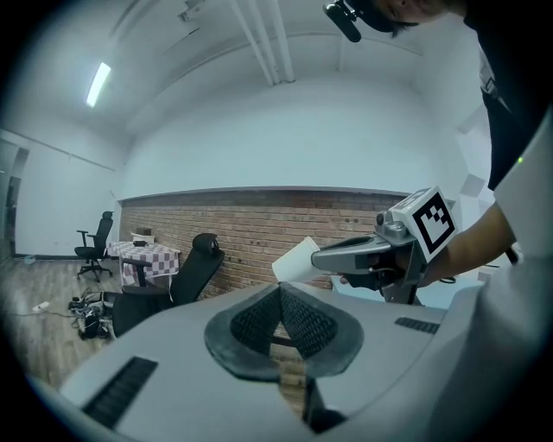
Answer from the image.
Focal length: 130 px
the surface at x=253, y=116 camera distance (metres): 1.110
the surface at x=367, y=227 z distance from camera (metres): 0.918
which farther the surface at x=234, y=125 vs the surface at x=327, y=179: surface at x=234, y=125
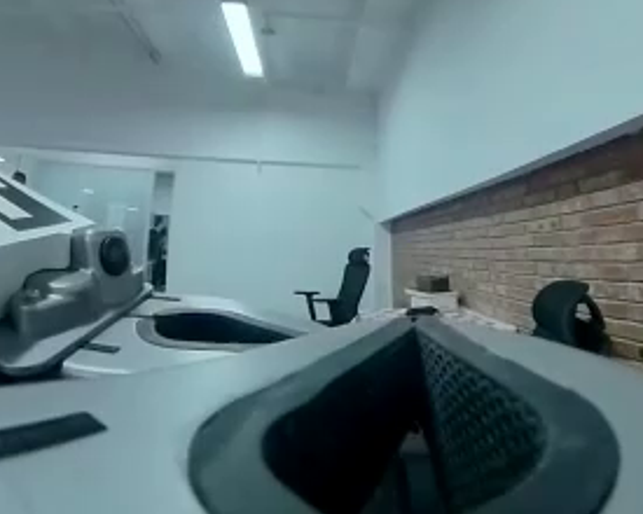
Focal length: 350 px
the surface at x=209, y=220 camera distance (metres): 4.218
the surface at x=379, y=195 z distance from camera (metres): 3.923
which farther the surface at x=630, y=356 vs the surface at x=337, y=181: surface at x=337, y=181
